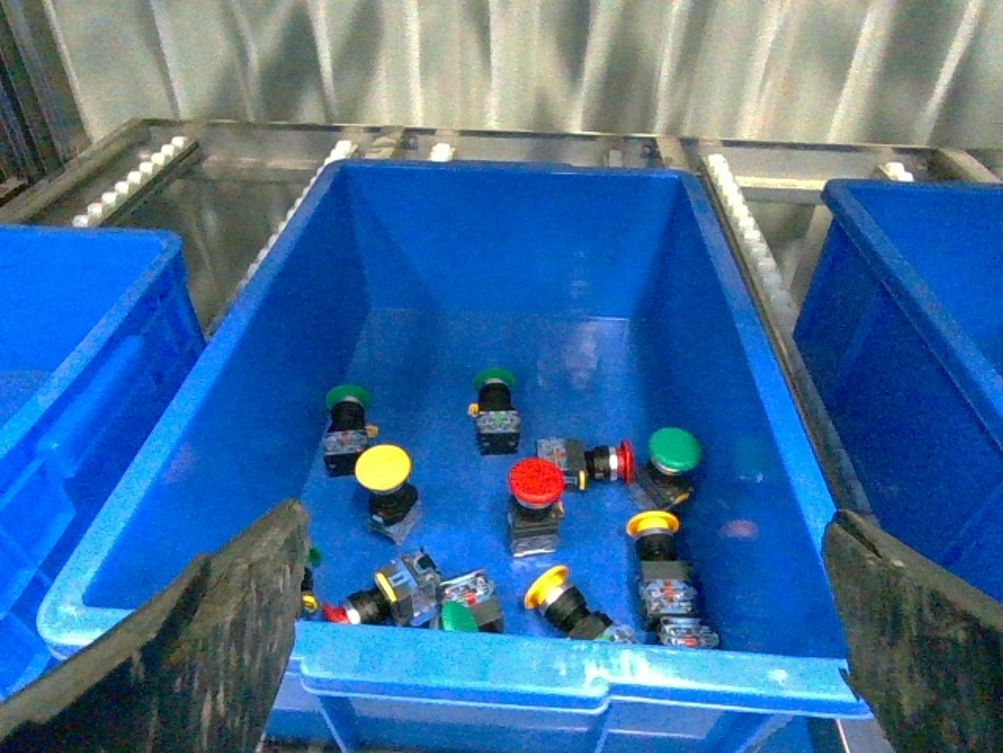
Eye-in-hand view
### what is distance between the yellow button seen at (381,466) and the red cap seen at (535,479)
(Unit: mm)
111 mm

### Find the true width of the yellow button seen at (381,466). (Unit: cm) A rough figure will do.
4 cm

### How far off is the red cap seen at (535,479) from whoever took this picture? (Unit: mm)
438 mm

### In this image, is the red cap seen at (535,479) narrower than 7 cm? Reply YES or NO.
YES

